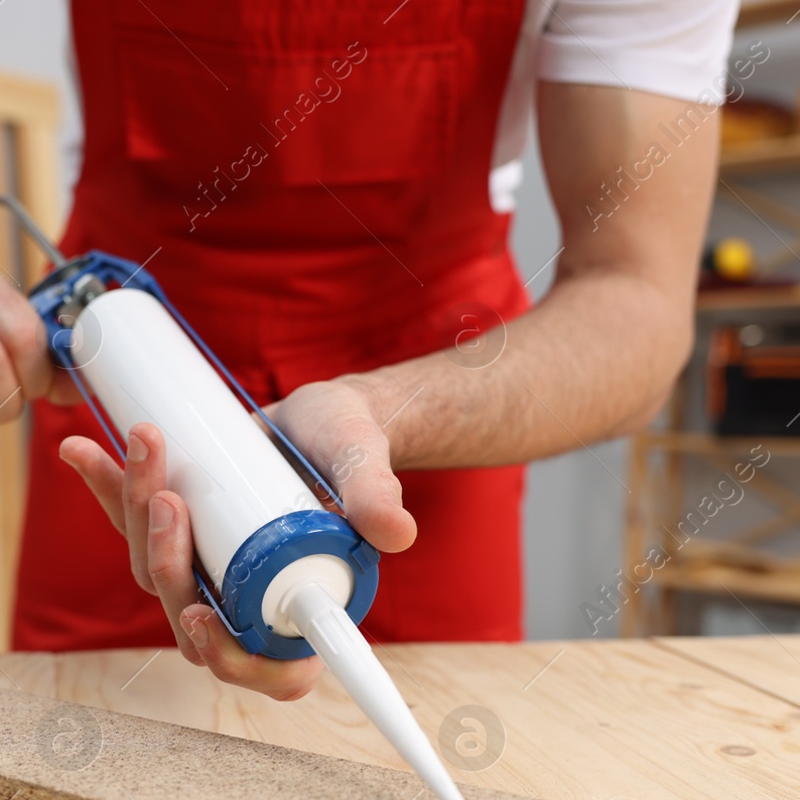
Which is the far one, the overall chest pocket at pixel <292, 121> or the caulking gun at pixel <220, 476>? Answer in JSON.
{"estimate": "overall chest pocket"}
Would you say point <449, 595> sits under 630 millimeters away from the camera? Answer in JSON.
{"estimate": false}
Is point <158, 472> in front of point <188, 163>, as seen from the camera? Answer in JSON.
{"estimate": true}
Give me the depth of point <82, 590>. [millimetres] Answer in JSON.
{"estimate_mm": 801}
distance from the caulking gun at pixel <220, 476> to the overall chest pocket at pixel <292, 121>? [millimetres] Answer in JSON.
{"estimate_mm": 277}
